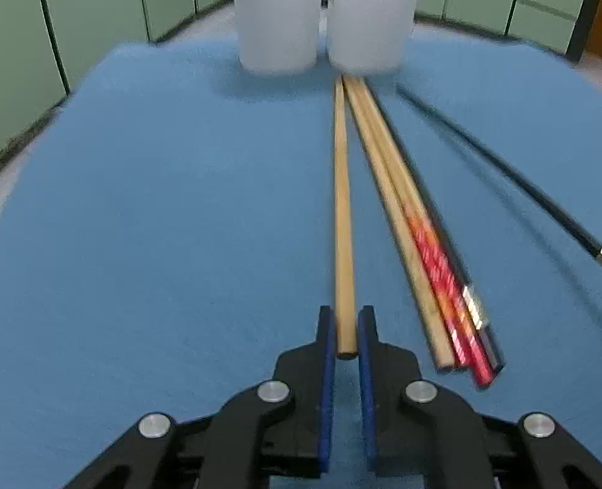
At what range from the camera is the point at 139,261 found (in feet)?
0.581

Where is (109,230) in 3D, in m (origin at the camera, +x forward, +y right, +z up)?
(0.190, -0.105, 0.007)

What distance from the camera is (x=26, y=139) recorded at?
113.0 centimetres

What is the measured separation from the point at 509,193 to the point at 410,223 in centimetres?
7.5

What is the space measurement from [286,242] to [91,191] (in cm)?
13.1

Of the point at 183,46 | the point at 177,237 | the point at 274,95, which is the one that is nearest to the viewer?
the point at 177,237

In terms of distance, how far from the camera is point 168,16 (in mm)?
1581

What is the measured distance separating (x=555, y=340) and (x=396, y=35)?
254 millimetres

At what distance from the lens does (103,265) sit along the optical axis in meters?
0.176

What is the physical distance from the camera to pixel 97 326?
15.4 cm

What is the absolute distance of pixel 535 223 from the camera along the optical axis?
0.611 feet

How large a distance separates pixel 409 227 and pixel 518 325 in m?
0.071

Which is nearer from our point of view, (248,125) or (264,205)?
(264,205)

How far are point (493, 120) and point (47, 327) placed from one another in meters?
0.318

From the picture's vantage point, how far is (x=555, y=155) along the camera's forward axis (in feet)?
0.744

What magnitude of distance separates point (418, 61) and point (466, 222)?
8.08 inches

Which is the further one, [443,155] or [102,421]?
[443,155]

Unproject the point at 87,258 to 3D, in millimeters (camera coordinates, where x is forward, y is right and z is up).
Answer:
(179, -113, -8)

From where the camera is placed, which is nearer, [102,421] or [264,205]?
[102,421]

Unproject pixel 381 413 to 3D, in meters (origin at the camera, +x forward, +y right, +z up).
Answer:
(0.073, 0.016, -0.035)

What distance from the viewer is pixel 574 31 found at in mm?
1438

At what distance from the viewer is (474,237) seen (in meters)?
0.181

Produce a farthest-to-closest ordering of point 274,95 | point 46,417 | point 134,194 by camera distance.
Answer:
point 274,95
point 134,194
point 46,417
